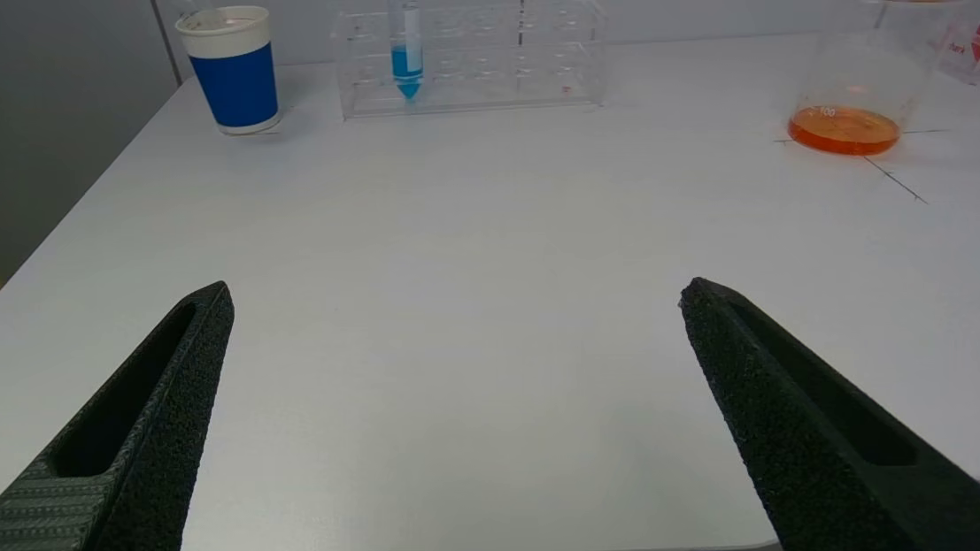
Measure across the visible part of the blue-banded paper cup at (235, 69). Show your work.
Physical span ≈ 6.5 cm
Opposite edges: (196, 74), (273, 66)
Span in pixels = √((273 − 196)² + (74 − 66)²) = 77 px
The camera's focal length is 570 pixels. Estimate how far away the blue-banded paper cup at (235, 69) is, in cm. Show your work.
Distance from the camera = focal length × physical span ÷ span in pixels = 570 × 6.5 ÷ 77 = 48.1 cm
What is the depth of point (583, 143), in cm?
45.5
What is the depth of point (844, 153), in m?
0.41
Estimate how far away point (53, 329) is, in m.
0.33
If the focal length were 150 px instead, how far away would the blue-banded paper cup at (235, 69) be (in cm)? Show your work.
Distance from the camera = focal length × physical span ÷ span in pixels = 150 × 6.5 ÷ 77 = 12.7 cm
